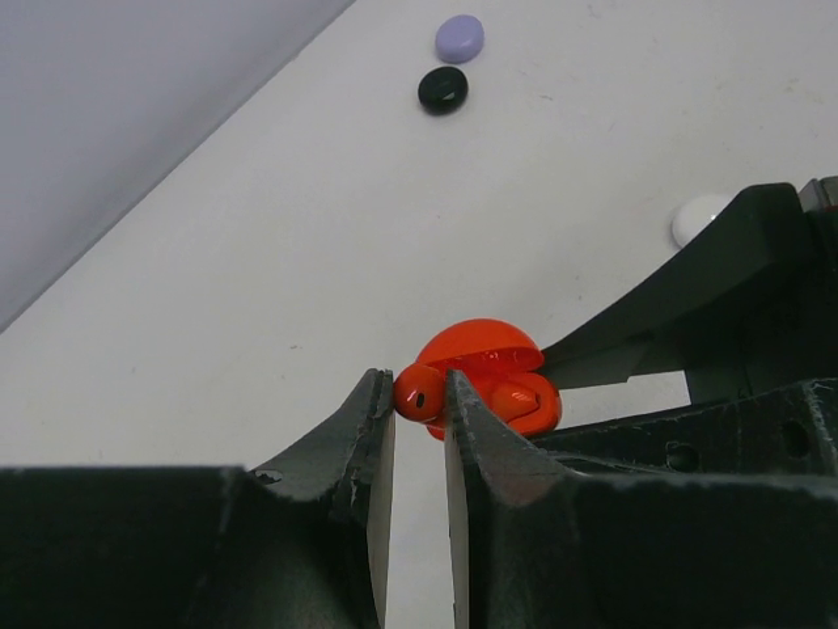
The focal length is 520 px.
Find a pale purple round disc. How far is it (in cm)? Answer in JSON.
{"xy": [461, 36], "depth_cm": 49.9}
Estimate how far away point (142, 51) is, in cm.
50.1
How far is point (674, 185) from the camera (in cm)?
40.1
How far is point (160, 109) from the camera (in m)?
0.547
